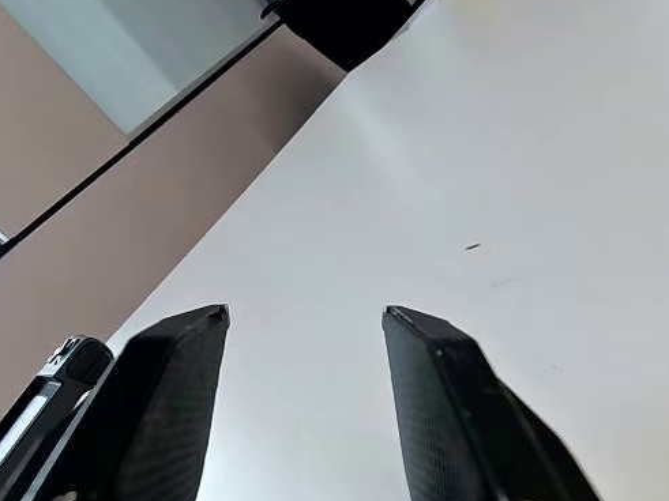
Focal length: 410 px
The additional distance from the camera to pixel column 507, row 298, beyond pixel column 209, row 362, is 8.7 cm.
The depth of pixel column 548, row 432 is 5.9 cm.
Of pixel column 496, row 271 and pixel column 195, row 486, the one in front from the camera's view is pixel column 195, row 486.
